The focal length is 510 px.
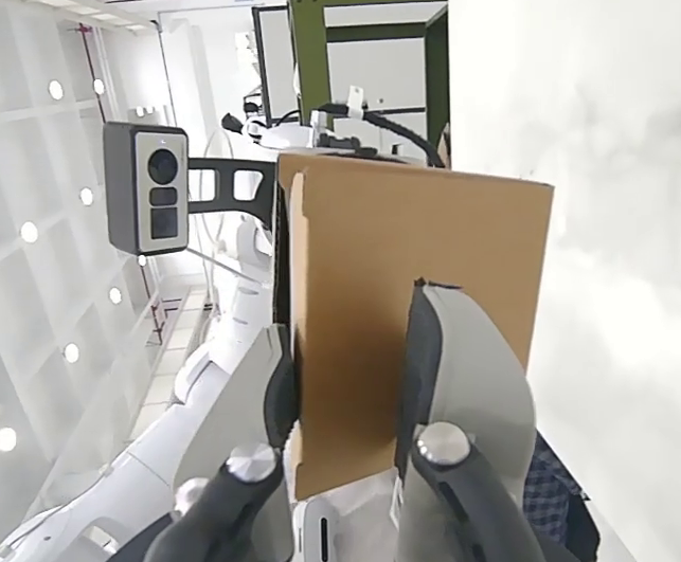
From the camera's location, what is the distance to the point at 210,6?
5.735 m

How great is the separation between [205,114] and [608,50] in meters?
6.334

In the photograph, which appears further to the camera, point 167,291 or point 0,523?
point 167,291

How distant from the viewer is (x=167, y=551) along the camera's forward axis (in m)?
0.069

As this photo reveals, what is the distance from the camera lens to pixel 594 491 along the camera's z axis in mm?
400

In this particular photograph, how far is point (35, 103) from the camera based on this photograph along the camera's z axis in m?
5.260

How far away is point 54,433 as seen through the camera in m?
4.698

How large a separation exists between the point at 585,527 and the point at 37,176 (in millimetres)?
5741

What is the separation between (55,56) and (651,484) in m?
6.753

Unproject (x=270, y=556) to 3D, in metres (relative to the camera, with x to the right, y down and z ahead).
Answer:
(-0.012, 0.047, 0.083)

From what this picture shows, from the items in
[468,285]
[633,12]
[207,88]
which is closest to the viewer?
[468,285]

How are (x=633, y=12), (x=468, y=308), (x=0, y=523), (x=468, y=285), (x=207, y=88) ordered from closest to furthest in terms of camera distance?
1. (x=468, y=308)
2. (x=468, y=285)
3. (x=633, y=12)
4. (x=0, y=523)
5. (x=207, y=88)

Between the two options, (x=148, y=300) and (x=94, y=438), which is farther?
(x=148, y=300)

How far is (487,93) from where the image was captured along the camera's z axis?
0.504m

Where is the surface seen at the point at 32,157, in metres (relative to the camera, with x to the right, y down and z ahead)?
(-3.001, -1.216, 5.108)

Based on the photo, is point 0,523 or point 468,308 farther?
point 0,523

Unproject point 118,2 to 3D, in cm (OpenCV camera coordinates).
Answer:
(-243.3, -305.6, 578.3)

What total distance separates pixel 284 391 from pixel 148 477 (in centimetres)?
49.3

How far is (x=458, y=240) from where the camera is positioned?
0.449ft

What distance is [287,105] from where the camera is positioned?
1.554m

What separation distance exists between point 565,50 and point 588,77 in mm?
37

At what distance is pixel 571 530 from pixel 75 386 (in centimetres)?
541.9

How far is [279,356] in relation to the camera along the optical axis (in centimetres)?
11.9
